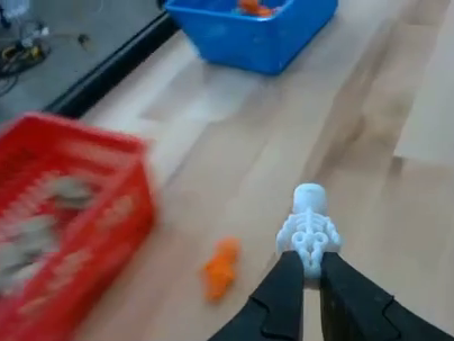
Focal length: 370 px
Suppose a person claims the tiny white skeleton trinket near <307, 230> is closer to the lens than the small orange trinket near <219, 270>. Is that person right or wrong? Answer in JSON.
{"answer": "right"}
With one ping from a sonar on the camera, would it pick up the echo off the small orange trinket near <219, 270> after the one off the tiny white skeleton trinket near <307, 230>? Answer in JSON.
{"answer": "yes"}
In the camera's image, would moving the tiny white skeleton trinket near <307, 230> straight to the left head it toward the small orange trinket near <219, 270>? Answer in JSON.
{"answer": "yes"}
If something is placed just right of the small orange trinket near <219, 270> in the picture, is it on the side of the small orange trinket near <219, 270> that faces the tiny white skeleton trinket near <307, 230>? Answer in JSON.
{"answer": "yes"}
